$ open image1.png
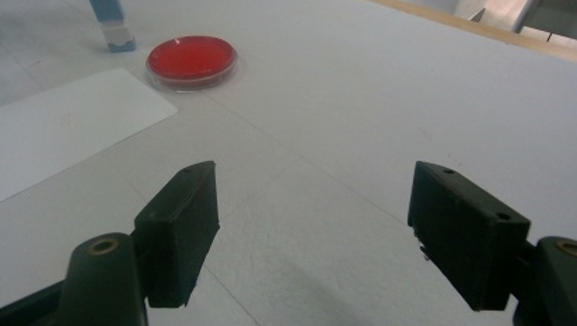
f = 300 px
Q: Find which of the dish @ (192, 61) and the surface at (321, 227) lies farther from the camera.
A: the dish @ (192, 61)
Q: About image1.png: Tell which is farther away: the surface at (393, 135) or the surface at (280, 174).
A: the surface at (393, 135)
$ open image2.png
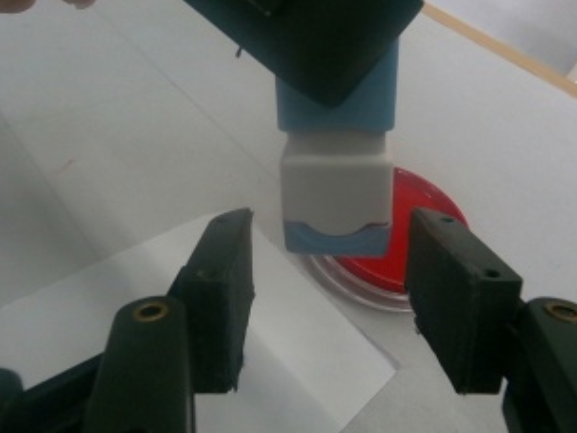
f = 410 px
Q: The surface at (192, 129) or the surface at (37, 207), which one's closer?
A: the surface at (37, 207)
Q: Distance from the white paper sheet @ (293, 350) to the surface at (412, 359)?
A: ~4.7 cm
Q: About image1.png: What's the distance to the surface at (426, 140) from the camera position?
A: ~22.1 cm
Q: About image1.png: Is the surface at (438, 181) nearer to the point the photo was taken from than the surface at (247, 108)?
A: yes
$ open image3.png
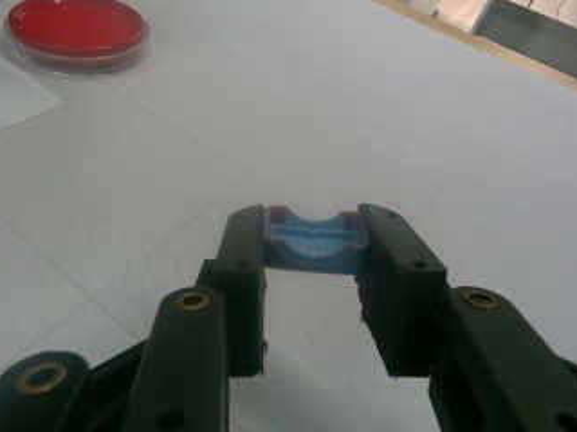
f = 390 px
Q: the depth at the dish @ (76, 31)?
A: ~22.4 cm
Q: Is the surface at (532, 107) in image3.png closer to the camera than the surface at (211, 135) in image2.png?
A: no
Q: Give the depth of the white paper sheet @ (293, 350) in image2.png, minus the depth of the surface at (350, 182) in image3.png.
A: -5.7 cm
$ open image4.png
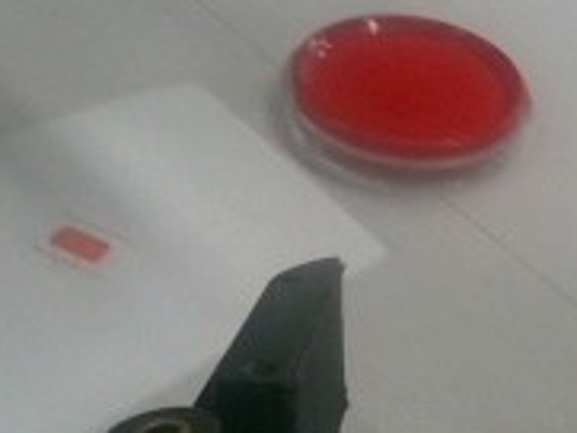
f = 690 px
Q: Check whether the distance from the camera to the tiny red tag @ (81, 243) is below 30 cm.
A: yes
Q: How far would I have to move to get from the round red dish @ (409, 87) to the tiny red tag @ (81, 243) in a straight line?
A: ~10.7 cm
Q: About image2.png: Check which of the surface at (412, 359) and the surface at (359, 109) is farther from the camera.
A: the surface at (412, 359)
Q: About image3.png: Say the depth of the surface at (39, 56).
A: ~20.9 cm
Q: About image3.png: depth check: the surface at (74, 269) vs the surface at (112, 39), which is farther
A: the surface at (112, 39)
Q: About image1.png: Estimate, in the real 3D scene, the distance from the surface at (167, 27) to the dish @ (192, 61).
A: ~11.5 cm
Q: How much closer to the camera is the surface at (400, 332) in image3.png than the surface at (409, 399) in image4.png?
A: 8.5 cm
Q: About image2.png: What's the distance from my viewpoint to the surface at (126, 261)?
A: ~16.2 cm
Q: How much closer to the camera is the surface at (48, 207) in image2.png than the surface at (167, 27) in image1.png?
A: 17.2 cm
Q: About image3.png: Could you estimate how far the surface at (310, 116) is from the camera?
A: ~24.1 cm
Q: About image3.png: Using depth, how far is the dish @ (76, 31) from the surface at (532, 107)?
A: ~33.1 cm
